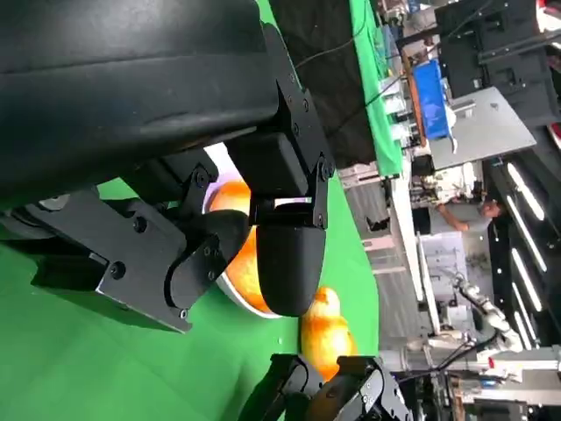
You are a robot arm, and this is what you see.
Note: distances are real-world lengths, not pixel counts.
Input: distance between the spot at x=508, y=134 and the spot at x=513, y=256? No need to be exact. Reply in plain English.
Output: They're about 3565 mm apart.
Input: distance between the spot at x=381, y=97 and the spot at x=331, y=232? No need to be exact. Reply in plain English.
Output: They're about 625 mm apart.
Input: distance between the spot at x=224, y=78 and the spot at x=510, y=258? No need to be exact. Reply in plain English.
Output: They're about 5073 mm apart.
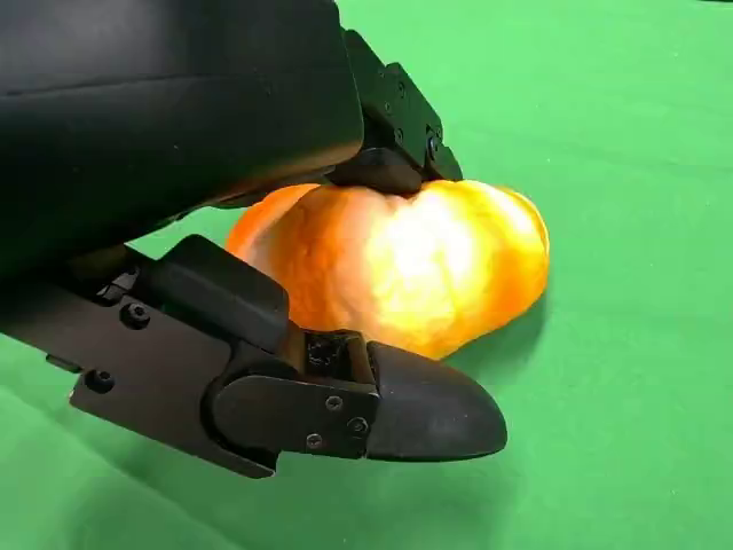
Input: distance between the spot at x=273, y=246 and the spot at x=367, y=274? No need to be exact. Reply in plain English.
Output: They're about 30 mm apart.
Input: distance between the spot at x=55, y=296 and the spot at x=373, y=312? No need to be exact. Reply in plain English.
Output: They're about 73 mm apart.
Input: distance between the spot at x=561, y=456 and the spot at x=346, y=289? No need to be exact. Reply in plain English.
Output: They're about 81 mm apart.
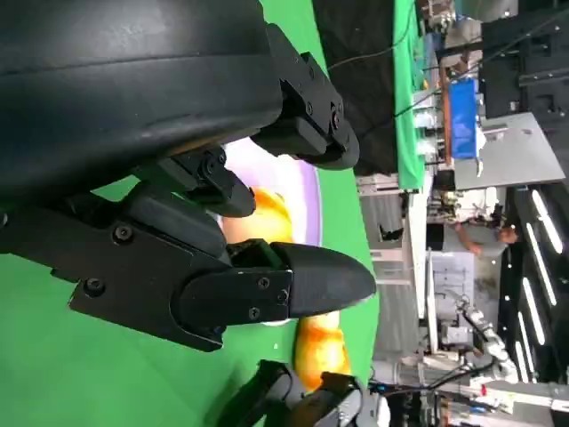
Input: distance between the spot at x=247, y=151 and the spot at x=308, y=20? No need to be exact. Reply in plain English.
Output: They're about 281 mm apart.
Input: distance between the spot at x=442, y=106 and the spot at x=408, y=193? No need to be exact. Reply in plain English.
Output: They're about 313 mm apart.
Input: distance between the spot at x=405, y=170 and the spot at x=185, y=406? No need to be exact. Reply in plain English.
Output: They're about 1005 mm apart.
